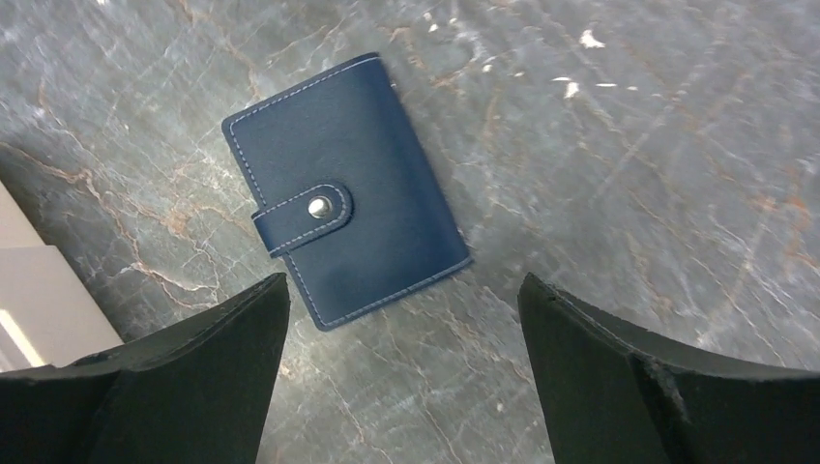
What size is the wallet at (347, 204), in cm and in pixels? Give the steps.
Physical size: about 10.1 cm
Opposite edges: (293, 88), (391, 300)
Size in pixels = sqrt((391 - 293)^2 + (300 - 88)^2) = 234 px
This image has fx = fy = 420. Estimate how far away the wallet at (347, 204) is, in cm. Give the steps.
Depth = focal length * physical size / size in pixels = 420 * 10.1 / 234 = 18.1 cm
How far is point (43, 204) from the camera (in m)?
0.193
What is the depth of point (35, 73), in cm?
18.9
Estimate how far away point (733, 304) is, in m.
0.210
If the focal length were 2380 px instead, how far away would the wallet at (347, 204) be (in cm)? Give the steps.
Depth = focal length * physical size / size in pixels = 2380 * 10.1 / 234 = 102.7 cm
